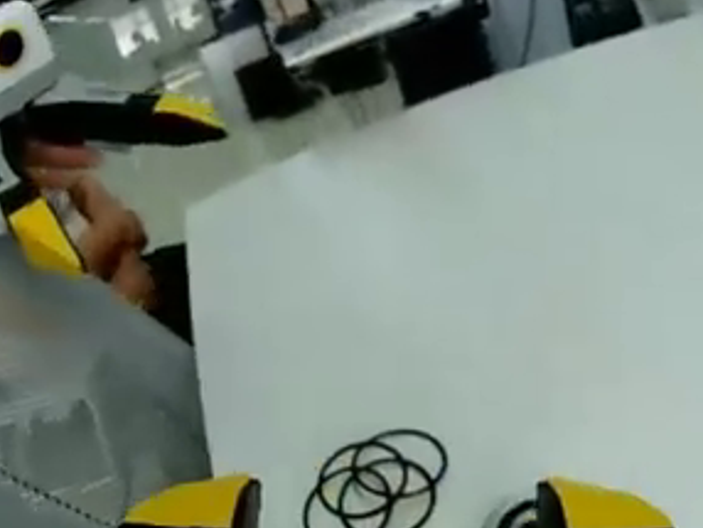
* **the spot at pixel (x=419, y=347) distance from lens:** 29.3 centimetres
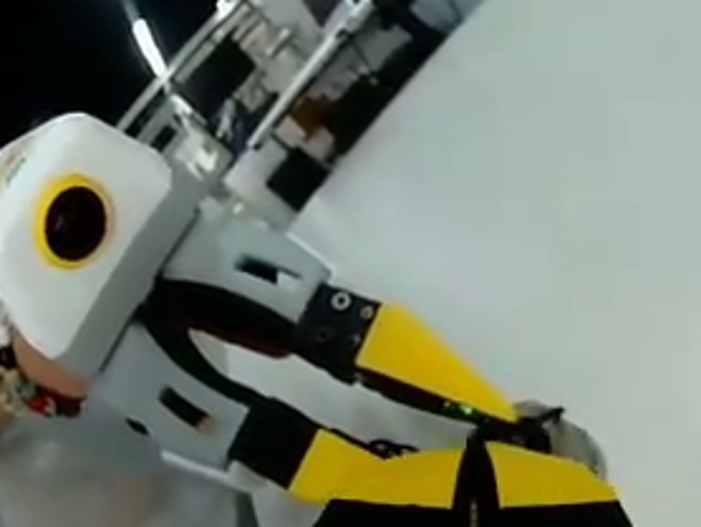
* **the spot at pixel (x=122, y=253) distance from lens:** 15.2 centimetres
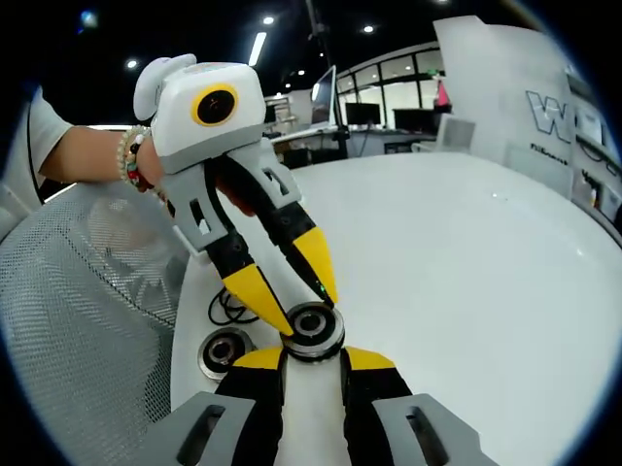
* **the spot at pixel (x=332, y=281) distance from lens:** 12.5 centimetres
